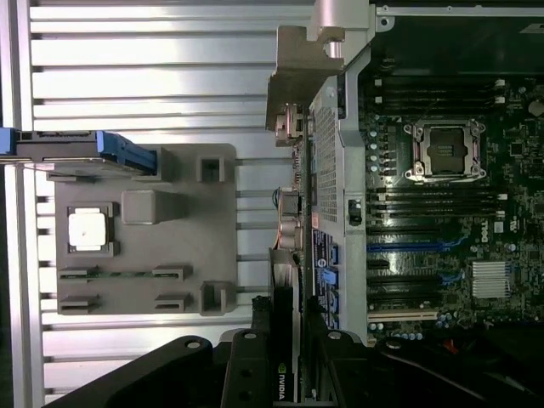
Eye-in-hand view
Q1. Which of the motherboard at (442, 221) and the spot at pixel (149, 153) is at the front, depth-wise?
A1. the spot at pixel (149, 153)

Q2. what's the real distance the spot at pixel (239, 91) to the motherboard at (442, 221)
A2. 0.296 m

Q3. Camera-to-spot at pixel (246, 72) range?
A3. 0.412 m

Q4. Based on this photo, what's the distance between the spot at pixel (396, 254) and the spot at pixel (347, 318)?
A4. 0.182 m

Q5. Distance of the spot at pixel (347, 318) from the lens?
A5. 0.254 m

